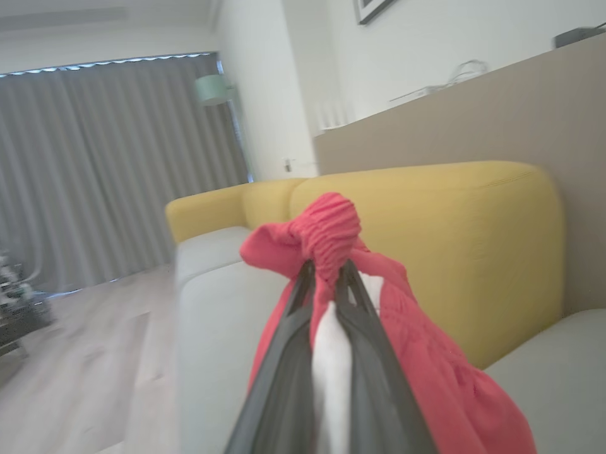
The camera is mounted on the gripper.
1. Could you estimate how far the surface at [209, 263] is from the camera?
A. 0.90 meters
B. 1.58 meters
B
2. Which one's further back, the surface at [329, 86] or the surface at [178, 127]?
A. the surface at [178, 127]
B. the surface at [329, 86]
A
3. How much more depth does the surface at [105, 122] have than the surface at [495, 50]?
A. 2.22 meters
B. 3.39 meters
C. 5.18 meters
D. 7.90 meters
A
